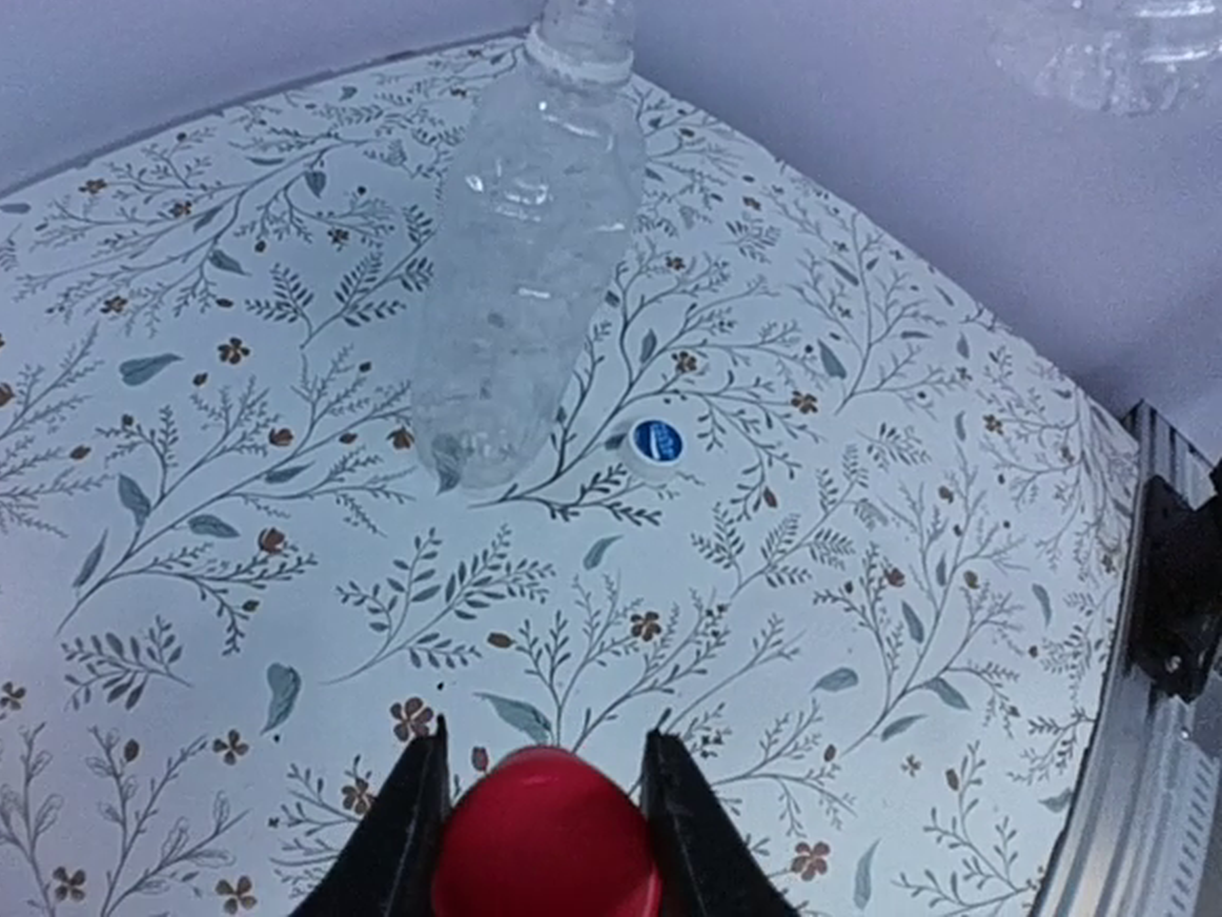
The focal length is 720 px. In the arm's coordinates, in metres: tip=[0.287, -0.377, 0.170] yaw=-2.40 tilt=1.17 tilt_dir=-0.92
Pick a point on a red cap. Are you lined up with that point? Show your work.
Red cap: at (541, 842)
Going straight down, the gripper lands at: (544, 766)
Error right in the image ~ -0.001 m
Error up in the image ~ -0.011 m
Image right, in the arm's axes = (cos(yaw), sin(yaw)) = (cos(-2.40), sin(-2.40)) = (-0.737, -0.675)
Image up, in the arm's axes = (-sin(yaw), cos(yaw)) = (0.675, -0.737)
Move = error right * image right + error up * image up = -0.001 * (-0.737, -0.675) + (-0.011) * (0.675, -0.737) = (-0.007, 0.009) m
Goal = tip + move = (0.287, -0.377) + (-0.007, 0.009) = (0.280, -0.368) m
Length of the move = sqrt((-0.007)**2 + 0.009**2) = 0.011 m
Lined up (within 0.02 m)? 0.011 < 0.02, so yes
